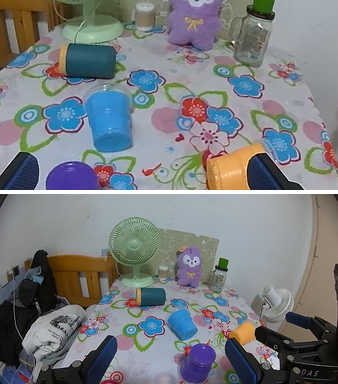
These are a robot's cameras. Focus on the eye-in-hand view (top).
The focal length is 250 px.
- physical length of the blue cup at (110, 120): 3.6 inches
- width of the blue cup at (110, 120): 2.4 inches
- farther target (the blue cup at (110, 120), the orange cup at (231, 172)): the blue cup
